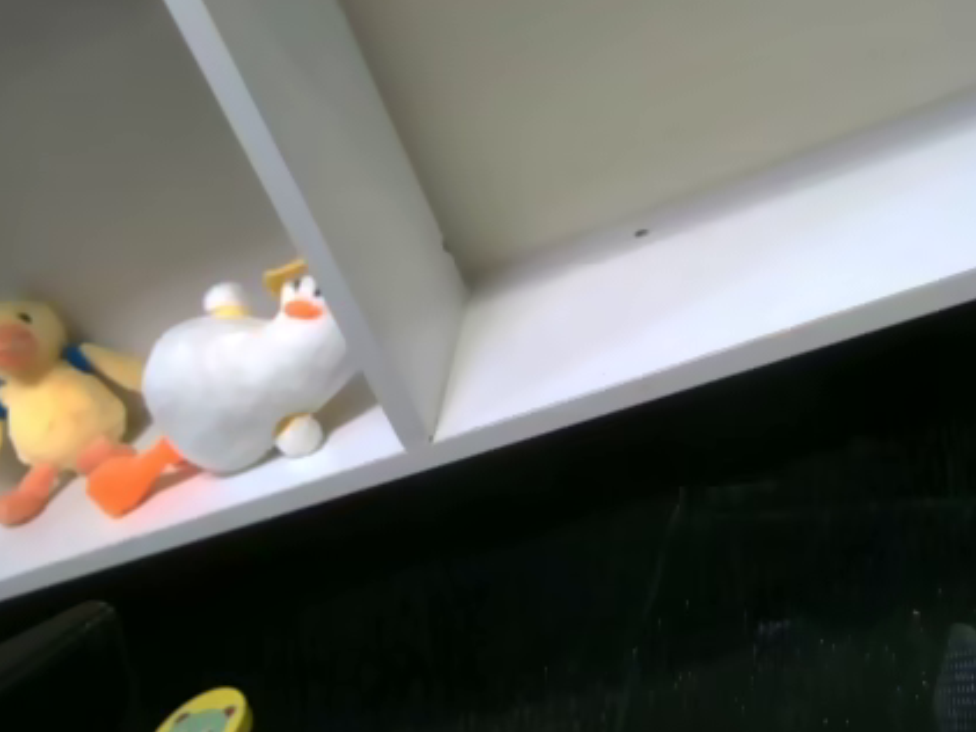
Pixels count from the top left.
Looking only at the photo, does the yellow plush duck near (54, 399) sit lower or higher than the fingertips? Higher.
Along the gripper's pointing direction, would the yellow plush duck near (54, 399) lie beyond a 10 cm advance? Yes.
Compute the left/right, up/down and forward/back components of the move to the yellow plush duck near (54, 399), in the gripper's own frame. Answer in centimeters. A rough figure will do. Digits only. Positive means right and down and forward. (-26, 14, 31)
